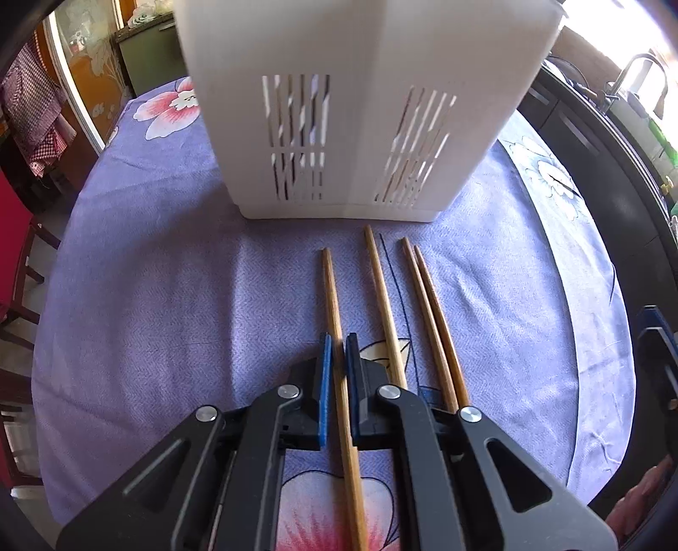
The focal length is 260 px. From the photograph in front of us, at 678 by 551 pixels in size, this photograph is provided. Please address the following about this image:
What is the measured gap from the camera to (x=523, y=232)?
175mm

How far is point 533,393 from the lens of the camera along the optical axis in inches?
4.86

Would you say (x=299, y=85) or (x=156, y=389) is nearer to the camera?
(x=299, y=85)

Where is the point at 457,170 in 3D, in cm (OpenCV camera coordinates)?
(6.1, -5.4, 11.4)

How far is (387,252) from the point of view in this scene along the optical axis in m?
0.15

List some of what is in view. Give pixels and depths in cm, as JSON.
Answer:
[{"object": "single chopstick", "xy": [384, 297], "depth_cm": 13.7}, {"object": "white slotted utensil holder", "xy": [360, 106], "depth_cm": 8.3}, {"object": "purple floral tablecloth", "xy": [148, 297], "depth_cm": 12.8}]

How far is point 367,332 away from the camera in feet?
0.44

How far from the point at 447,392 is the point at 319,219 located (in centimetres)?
12.4

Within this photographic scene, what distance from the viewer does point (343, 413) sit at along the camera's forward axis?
0.366 ft

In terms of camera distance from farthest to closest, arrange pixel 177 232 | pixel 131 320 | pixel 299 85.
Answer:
pixel 177 232 > pixel 131 320 > pixel 299 85

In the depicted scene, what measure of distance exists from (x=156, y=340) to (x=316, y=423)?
0.11 metres

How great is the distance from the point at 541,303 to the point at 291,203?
18.9cm

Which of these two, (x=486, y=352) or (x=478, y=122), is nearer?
(x=478, y=122)

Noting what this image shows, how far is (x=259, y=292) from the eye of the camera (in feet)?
0.45

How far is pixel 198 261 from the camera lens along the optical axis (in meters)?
0.14

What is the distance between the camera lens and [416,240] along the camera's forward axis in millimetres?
158

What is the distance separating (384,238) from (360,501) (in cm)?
15.0

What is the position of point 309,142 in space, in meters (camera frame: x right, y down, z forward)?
(-0.011, -0.057, 0.100)
